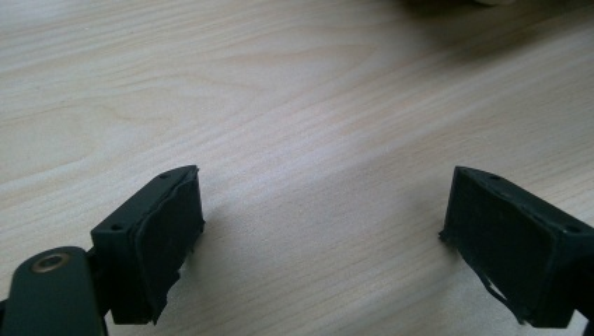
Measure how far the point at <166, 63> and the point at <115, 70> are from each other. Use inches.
Around 0.9 in.
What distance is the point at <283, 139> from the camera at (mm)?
I'd say 120 mm.
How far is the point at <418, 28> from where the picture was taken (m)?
It's roughly 0.148 m from the lens.
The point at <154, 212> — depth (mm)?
It's 67 mm away.
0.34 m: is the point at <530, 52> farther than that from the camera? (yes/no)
No
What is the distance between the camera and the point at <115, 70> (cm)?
The point at <115, 70> sits about 13.6 cm away.
